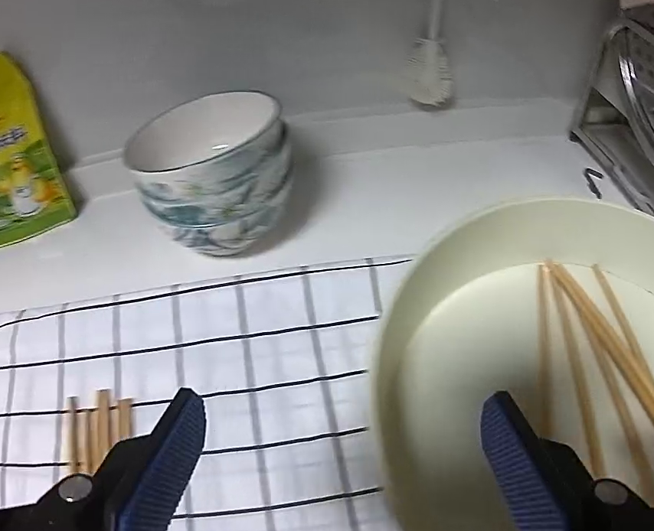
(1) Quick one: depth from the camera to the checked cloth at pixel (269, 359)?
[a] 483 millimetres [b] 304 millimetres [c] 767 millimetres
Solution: [b] 304 millimetres
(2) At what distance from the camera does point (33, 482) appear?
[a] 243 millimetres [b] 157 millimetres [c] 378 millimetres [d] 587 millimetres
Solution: [a] 243 millimetres
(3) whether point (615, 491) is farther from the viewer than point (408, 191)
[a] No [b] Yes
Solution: [a] No
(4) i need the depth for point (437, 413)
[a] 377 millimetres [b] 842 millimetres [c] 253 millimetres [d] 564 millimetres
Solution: [c] 253 millimetres
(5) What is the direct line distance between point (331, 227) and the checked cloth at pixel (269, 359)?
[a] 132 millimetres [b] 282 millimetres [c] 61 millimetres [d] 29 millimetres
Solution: [a] 132 millimetres
